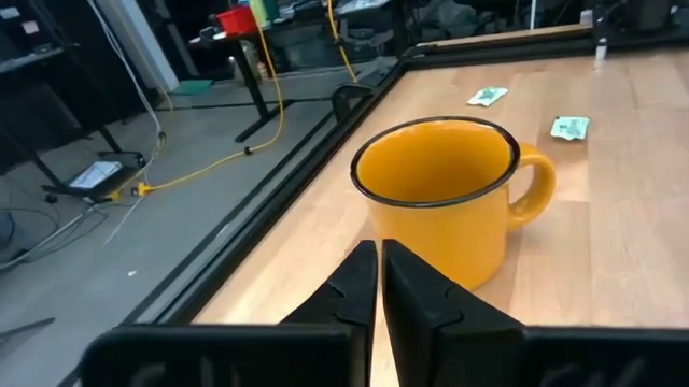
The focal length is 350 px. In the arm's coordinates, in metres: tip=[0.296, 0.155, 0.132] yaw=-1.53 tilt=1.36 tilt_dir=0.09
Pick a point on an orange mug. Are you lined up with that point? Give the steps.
Orange mug: pixel (434, 168)
Going straight down, the gripper lands: below the image
Error right in the image ~ 0.045 m
Error up in the image ~ 0.176 m
Image right, in the arm's axes = (cos(yaw), sin(yaw)) = (cos(-1.53), sin(-1.53)) = (0.041, -0.999)
Image up, in the arm's axes = (-sin(yaw), cos(yaw)) = (0.999, 0.041)
Move = error right * image right + error up * image up = 0.045 * (0.041, -0.999) + 0.176 * (0.999, 0.041) = (0.178, -0.038) m
New position = tip + move = (0.296, 0.155) + (0.178, -0.038) = (0.474, 0.117) m
Length of the move = sqrt(0.178**2 + (-0.038)**2) = 0.182 m
Lined up (within 0.02 m)? 0.182 >= 0.02, so no
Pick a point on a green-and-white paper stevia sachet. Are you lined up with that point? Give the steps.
Green-and-white paper stevia sachet: pixel (571, 127)
Going straight down, the gripper lands: below the image
Error right in the image ~ 0.219 m
Error up in the image ~ 0.290 m
Image right, in the arm's axes = (cos(yaw), sin(yaw)) = (cos(-1.53), sin(-1.53)) = (0.041, -0.999)
Image up, in the arm's axes = (-sin(yaw), cos(yaw)) = (0.999, 0.041)
Move = error right * image right + error up * image up = 0.219 * (0.041, -0.999) + 0.290 * (0.999, 0.041) = (0.299, -0.207) m
New position = tip + move = (0.296, 0.155) + (0.299, -0.207) = (0.595, -0.052) m
Length of the move = sqrt(0.299**2 + (-0.207)**2) = 0.364 m
Lined up (within 0.02 m)? 0.364 >= 0.02, so no
